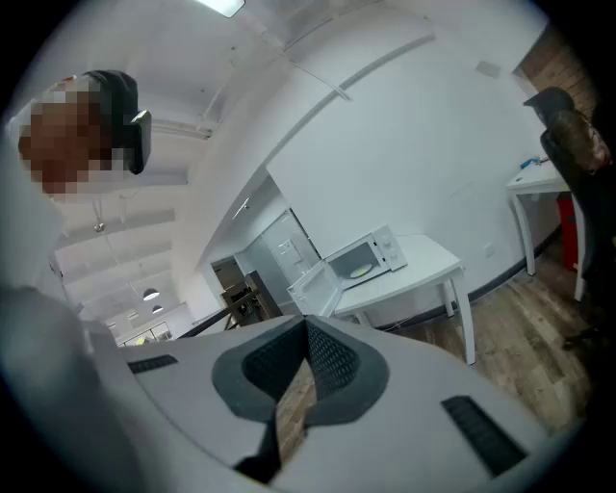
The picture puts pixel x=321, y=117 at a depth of 1051 millimetres.
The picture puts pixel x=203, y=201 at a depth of 2204 millimetres.
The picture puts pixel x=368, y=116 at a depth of 883 millimetres.
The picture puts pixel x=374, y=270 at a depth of 820 millimetres.
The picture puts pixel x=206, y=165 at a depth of 1945 millimetres.
